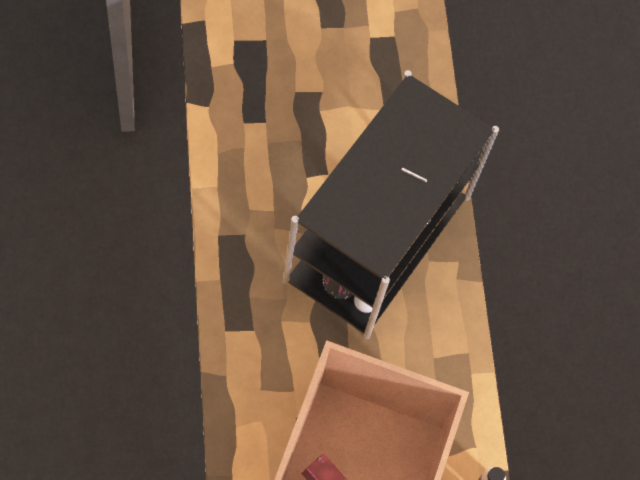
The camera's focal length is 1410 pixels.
Prompt: Between the point at (559, 407) and the point at (354, 333), which is further from where the shot was taken?
A: the point at (559, 407) B: the point at (354, 333)
Response: A

Prompt: Which is closer to the camera if you compare the point at (66, 462) and the point at (381, 450)?
A: the point at (381, 450) B: the point at (66, 462)
Response: A

Prompt: Work out how far the point at (445, 418) is from the camera's viewpoint.
A: 9.9m B: 6.3m C: 4.0m D: 2.5m
Response: D

Prompt: how far away is the point at (443, 225) from the camera in this shot
A: 5.8m B: 2.8m C: 1.3m D: 0.6m
Response: B

Prompt: what is distance between the point at (381, 450) and the point at (559, 407)
A: 0.9m B: 2.0m
Response: A

Prompt: Estimate the camera's range to the point at (347, 172).
A: 2.5m B: 4.5m
Response: A

